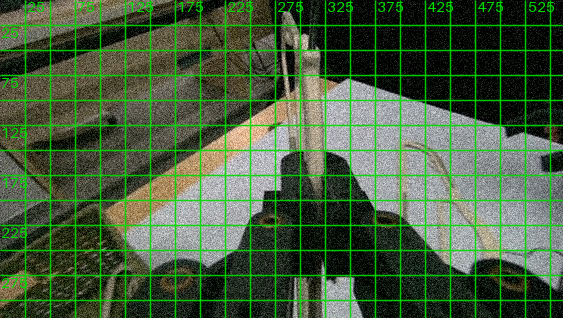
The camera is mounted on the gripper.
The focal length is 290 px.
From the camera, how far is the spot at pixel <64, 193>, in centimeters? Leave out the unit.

140

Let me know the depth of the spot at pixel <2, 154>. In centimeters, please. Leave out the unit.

111

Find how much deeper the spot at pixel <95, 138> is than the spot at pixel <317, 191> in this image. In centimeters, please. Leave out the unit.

163

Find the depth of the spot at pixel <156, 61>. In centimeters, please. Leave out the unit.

141

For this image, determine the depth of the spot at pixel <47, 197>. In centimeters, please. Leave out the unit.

129

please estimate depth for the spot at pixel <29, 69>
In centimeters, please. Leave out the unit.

84

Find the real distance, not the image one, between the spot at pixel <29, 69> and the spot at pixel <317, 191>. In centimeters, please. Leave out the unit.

109

